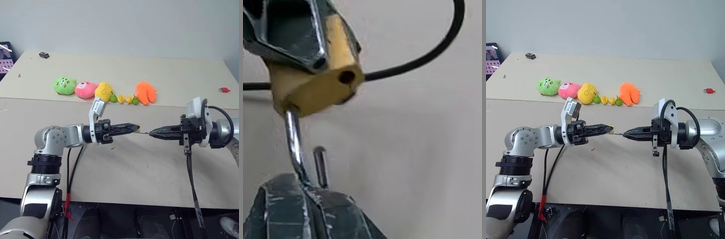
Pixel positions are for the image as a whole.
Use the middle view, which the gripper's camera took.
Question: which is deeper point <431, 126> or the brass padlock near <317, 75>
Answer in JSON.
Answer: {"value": "point <431, 126>"}

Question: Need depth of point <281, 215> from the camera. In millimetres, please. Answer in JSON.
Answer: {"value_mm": 73}

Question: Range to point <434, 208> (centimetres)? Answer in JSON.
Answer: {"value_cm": 28.2}

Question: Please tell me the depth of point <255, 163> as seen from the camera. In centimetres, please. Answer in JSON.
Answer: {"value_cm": 28.5}

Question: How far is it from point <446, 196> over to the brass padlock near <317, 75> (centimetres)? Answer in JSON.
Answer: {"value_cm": 18.3}

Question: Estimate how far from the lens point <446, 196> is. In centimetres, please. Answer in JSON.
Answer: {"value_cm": 28.9}

